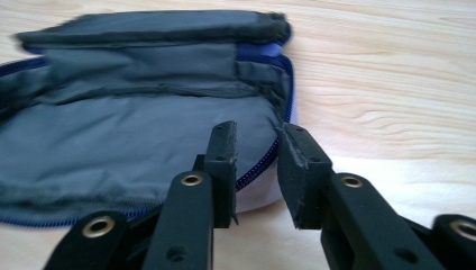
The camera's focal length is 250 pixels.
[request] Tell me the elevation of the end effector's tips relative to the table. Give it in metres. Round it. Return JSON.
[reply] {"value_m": 0.04}
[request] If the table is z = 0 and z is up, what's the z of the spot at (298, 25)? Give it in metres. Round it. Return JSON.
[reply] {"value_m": 0.00}
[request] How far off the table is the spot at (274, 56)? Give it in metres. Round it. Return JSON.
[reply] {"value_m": 0.02}
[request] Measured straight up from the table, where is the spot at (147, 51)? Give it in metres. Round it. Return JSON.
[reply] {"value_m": 0.03}
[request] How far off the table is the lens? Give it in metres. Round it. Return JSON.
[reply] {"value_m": 0.14}
